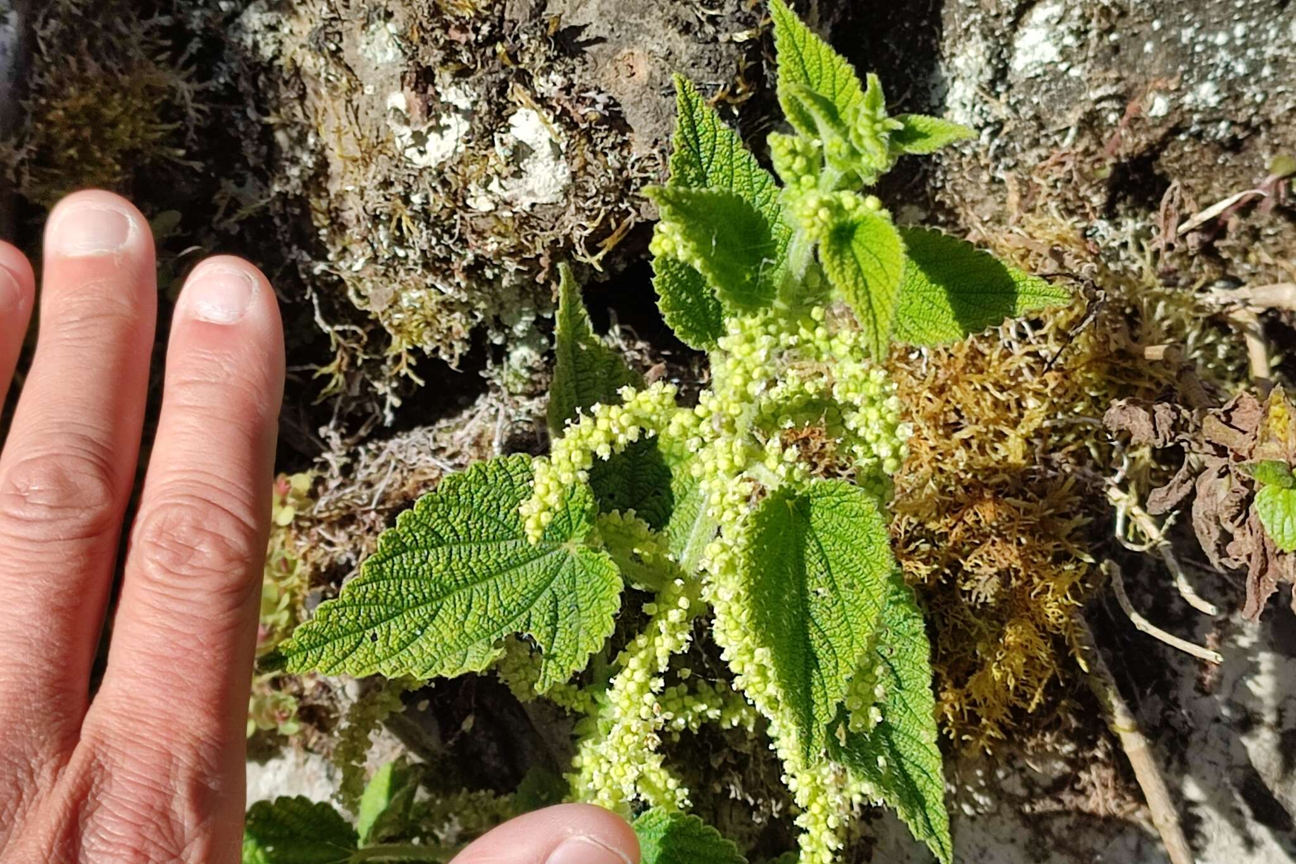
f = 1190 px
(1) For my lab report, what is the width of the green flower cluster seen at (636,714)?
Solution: 11 millimetres.
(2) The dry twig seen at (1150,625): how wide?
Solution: 2 millimetres.
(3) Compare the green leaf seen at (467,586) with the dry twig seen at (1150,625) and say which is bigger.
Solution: The green leaf.
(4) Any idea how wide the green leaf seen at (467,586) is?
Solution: 33 millimetres.
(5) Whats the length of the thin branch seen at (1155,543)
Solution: 28 millimetres.
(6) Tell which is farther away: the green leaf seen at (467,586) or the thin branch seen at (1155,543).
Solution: The thin branch.
